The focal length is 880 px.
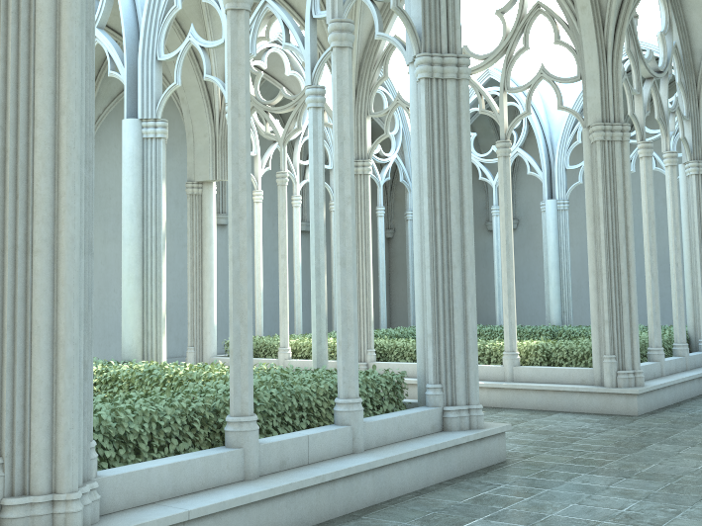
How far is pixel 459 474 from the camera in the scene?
26.7 feet

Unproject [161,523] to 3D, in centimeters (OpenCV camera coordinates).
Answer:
(-112, 155, 529)

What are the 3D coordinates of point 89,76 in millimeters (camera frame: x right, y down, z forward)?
(-1616, -1154, 5396)

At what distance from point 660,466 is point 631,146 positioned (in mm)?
18352

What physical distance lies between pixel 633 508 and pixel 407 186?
17478mm

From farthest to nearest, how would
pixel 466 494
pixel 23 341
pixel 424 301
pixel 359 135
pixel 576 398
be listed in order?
1. pixel 359 135
2. pixel 576 398
3. pixel 424 301
4. pixel 466 494
5. pixel 23 341

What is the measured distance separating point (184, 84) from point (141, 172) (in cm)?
631

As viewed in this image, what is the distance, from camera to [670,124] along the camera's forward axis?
1537 cm

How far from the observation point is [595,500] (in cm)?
702

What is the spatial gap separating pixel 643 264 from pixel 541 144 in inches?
210

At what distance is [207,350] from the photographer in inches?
682

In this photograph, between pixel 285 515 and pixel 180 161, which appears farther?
pixel 180 161

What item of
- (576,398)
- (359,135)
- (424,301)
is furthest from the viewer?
(359,135)

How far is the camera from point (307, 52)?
9.88 m

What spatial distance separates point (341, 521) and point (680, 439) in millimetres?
5027

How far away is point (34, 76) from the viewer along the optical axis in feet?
16.5

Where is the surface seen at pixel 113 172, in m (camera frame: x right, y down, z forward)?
(-5.72, -2.18, 21.10)

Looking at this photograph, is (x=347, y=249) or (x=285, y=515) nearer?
(x=285, y=515)

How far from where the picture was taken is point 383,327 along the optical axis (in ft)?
73.9

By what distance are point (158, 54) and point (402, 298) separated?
19289 millimetres

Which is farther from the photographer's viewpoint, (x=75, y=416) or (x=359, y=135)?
(x=359, y=135)

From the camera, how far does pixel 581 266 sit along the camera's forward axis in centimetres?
2602

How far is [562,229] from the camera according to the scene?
71.9 feet
